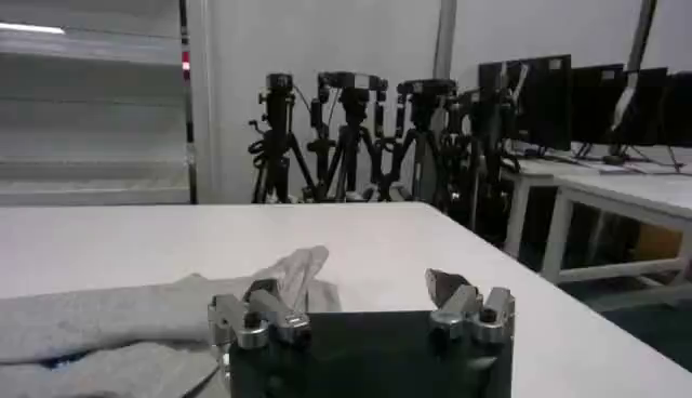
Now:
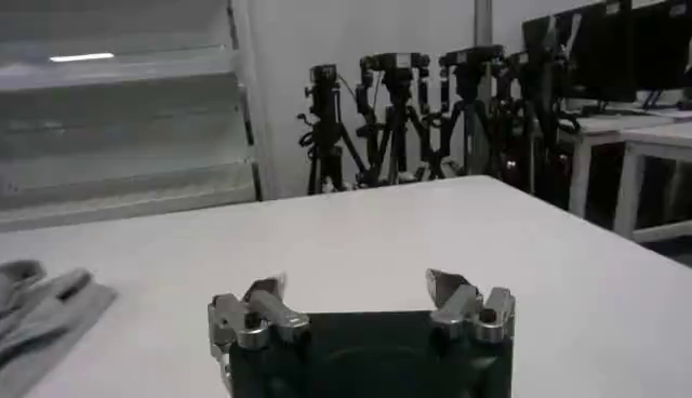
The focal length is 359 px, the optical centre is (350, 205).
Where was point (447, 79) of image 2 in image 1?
[403, 106]
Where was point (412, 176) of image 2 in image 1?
[360, 197]
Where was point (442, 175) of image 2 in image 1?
[390, 199]
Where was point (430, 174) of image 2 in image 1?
[379, 197]
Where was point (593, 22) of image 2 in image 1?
[538, 73]
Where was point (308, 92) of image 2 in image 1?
[262, 99]
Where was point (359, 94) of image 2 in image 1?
[314, 108]
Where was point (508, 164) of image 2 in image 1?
[453, 196]
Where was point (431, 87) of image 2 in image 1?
[387, 111]
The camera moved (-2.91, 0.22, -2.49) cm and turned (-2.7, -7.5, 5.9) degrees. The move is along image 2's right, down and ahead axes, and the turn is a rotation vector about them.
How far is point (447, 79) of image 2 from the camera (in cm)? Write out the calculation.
Same point in image 1: (403, 106)
Lens distortion: small
With the camera's turn undone = (403, 106) rotated by (2.7, 7.5, -5.9) degrees = (441, 77)
Disparity in x = 441 - 447 = -6 px, too small to triangulate
Depth ≈ 141.6 cm
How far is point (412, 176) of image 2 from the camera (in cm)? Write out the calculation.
Same point in image 1: (360, 197)
Lens distortion: small
With the camera's turn undone = (360, 197) rotated by (2.7, 7.5, -5.9) degrees = (406, 176)
Disparity in x = 406 - 412 = -6 px, too small to triangulate
Depth ≈ 134.5 cm
